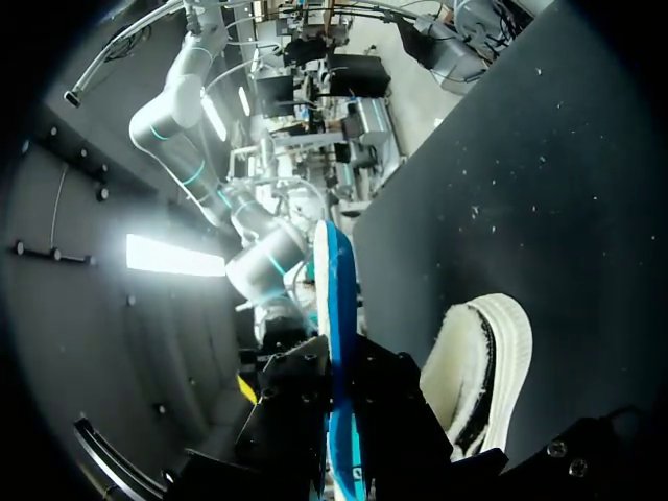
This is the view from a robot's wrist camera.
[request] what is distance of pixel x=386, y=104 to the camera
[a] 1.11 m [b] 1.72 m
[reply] [b] 1.72 m
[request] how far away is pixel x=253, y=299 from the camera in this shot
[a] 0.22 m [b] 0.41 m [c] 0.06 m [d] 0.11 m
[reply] [b] 0.41 m
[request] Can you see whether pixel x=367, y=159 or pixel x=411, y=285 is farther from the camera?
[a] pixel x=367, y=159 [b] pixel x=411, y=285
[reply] [a] pixel x=367, y=159
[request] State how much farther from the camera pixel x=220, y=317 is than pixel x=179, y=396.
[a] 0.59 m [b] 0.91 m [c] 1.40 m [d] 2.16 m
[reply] [d] 2.16 m
